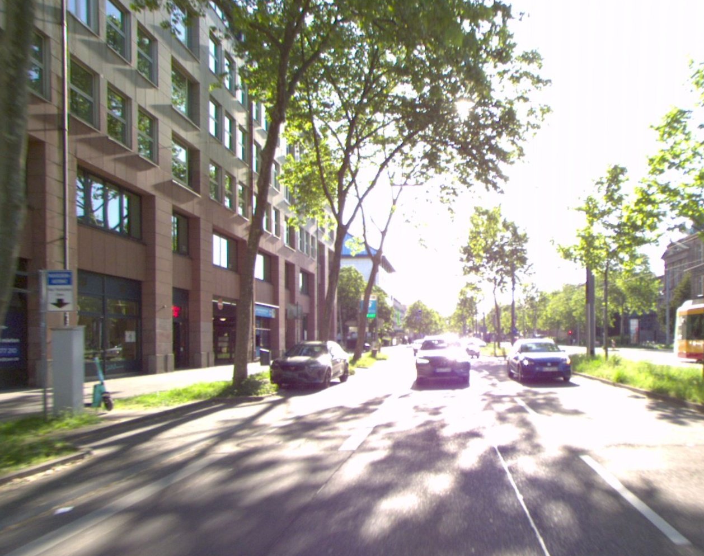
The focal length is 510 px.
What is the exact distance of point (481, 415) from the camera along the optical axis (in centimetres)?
889

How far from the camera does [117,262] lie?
69.0ft

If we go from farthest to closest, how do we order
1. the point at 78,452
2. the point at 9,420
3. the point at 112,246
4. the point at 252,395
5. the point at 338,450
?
1. the point at 112,246
2. the point at 252,395
3. the point at 9,420
4. the point at 78,452
5. the point at 338,450

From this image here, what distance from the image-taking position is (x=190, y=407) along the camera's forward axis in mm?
12513

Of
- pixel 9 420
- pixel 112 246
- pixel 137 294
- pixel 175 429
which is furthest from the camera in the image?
pixel 137 294

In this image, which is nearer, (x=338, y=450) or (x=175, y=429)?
(x=338, y=450)

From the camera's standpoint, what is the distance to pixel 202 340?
85.6 ft

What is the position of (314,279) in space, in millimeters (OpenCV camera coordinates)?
(-2822, 361, 46679)

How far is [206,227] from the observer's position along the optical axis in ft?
89.0

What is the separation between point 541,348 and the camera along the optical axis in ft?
54.9

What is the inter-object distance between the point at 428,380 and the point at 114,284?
12.4m

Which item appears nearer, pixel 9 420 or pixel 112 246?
pixel 9 420

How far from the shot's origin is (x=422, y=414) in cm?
1081

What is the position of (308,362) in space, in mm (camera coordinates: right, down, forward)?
(-1224, 2718, 16412)

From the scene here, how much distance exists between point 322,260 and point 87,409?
40013mm

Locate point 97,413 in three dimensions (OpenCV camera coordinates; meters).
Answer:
(-4.97, 2.78, 11.07)

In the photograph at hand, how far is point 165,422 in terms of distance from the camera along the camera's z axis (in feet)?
35.5

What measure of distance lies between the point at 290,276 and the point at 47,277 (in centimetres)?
3115

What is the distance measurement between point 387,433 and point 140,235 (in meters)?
17.1

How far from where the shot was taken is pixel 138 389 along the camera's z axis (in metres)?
17.1

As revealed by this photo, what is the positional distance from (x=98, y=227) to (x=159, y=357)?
5470mm

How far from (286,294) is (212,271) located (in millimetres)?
11076

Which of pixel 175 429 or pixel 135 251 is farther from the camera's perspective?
pixel 135 251
